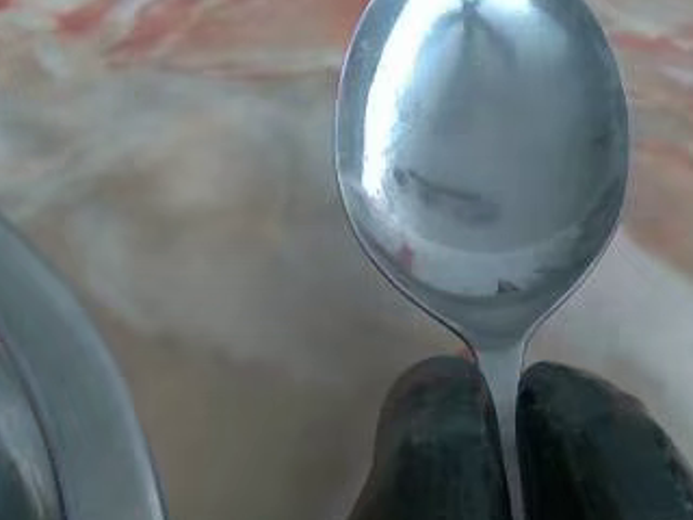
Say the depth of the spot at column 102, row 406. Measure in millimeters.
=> 96 millimeters
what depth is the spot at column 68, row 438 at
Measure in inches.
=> 3.7 inches
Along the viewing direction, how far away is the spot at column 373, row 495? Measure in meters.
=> 0.071 meters
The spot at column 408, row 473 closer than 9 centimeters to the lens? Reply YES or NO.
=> YES
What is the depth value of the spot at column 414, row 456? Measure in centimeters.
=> 7.2 centimeters
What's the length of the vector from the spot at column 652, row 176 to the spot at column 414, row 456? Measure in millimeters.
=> 106 millimeters
